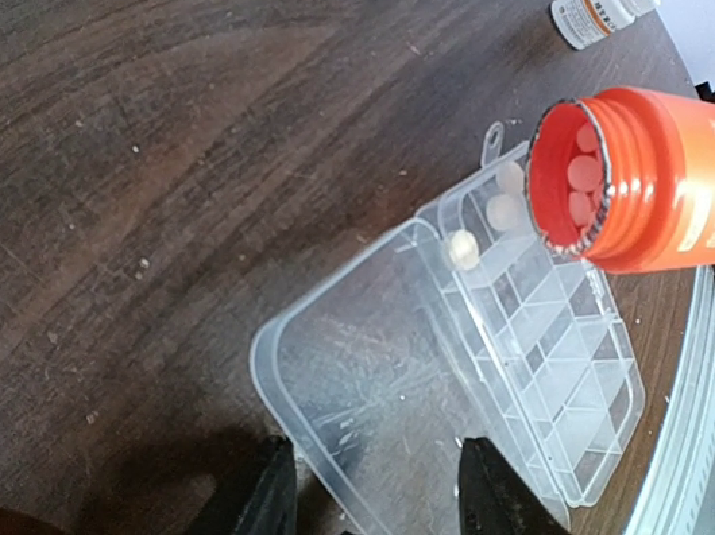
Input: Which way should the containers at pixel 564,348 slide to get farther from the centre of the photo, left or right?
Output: right
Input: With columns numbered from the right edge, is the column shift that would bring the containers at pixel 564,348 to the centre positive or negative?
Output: positive
